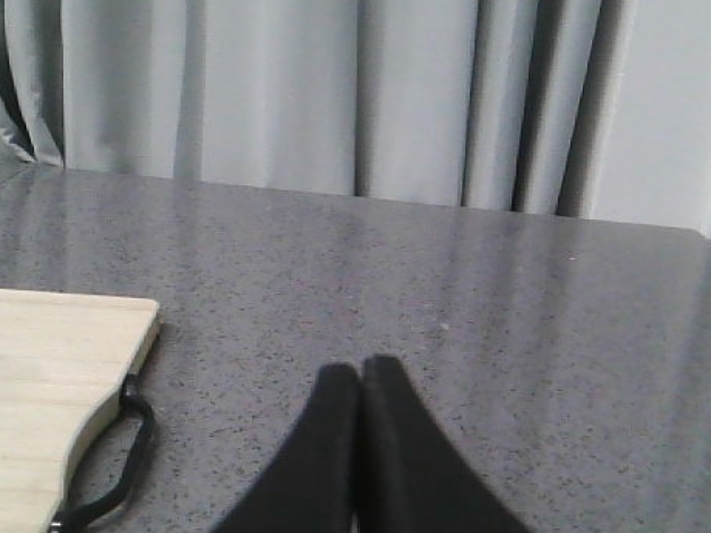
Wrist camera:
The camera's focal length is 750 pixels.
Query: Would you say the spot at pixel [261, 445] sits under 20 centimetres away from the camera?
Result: nope
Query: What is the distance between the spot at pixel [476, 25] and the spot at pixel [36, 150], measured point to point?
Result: I get 45.1 centimetres.
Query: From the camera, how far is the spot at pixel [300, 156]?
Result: Maybe 75.5 centimetres.
